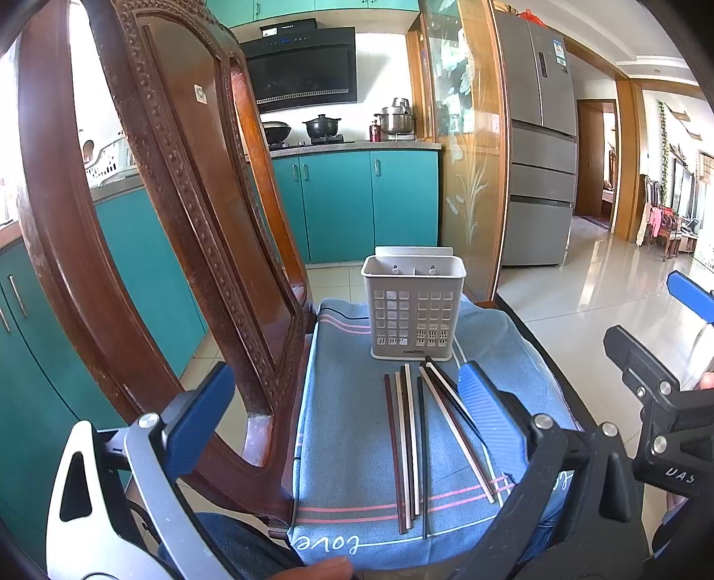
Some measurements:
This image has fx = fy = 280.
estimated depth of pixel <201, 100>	0.21 metres
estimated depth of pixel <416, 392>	0.37 metres
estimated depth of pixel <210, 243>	0.21 metres
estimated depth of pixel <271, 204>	0.42 metres
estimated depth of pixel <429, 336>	0.41 metres
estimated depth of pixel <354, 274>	1.75 metres
